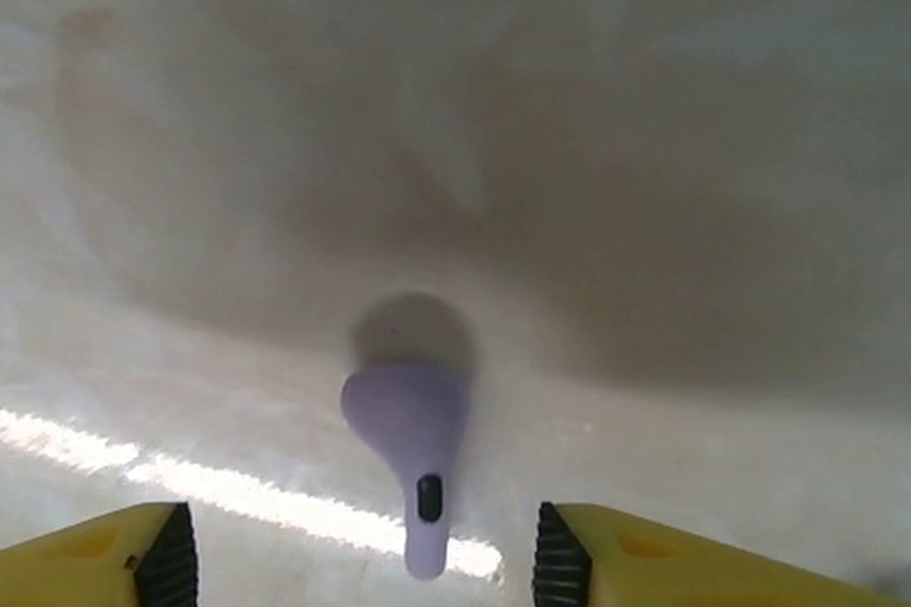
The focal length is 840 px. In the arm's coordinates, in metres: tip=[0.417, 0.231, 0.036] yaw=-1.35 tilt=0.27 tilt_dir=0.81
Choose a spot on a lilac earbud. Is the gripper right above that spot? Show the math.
Lilac earbud: at (405, 419)
Going straight down, the gripper lands at: (381, 486)
Error right in the picture: about 0.002 m
Error up in the picture: about 0.010 m
Picture right, in the arm's axes = (cos(yaw), sin(yaw)) = (cos(-1.35), sin(-1.35)) = (0.219, -0.976)
Picture up, in the arm's axes = (-sin(yaw), cos(yaw)) = (0.976, 0.219)
Move = error right * picture right + error up * picture up = 0.002 * (0.219, -0.976) + 0.010 * (0.976, 0.219) = (0.010, 0.000) m
Target = tip + move = (0.417, 0.231) + (0.010, 0.000) = (0.427, 0.231) m
Length of the move = sqrt(0.010^2 + 0.000^2) = 0.010 m
Lined up (within 0.02 m)? 0.010 < 0.02, so yes
